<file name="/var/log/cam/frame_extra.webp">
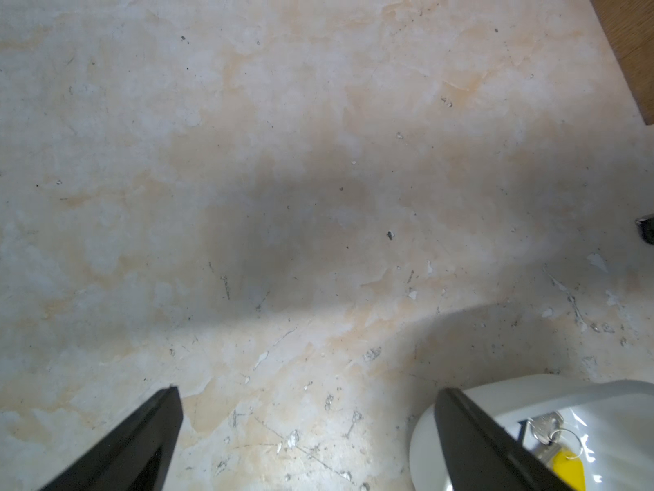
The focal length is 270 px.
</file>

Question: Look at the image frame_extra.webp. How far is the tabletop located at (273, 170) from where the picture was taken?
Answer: 8.4 inches

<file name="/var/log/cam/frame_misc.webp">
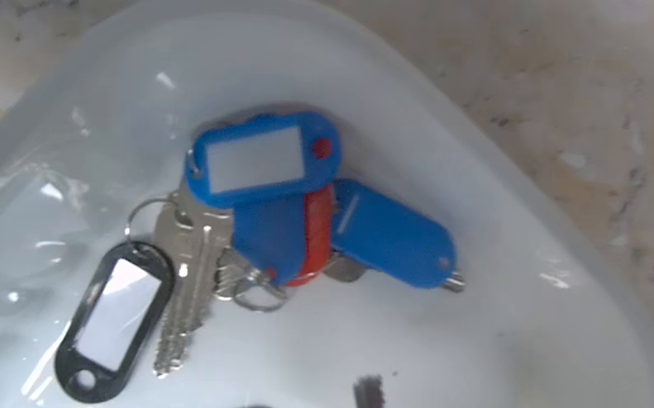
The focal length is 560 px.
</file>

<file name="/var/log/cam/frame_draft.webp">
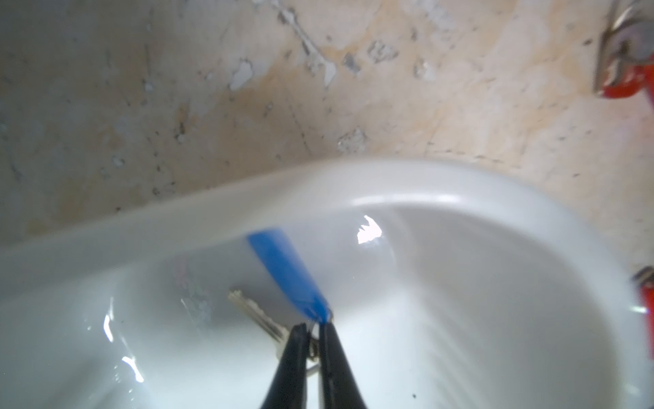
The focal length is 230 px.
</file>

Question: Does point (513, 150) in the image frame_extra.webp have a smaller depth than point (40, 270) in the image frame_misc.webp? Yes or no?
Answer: no

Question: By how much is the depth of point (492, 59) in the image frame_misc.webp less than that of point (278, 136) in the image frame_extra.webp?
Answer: 1.3 inches

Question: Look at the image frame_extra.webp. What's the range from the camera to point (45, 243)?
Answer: 7.3 inches

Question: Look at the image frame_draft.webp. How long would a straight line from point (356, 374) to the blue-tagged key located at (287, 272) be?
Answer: 2.3 inches

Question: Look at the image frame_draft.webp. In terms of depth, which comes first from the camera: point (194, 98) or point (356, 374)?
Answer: point (194, 98)

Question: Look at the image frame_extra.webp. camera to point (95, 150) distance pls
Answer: 7.9 inches

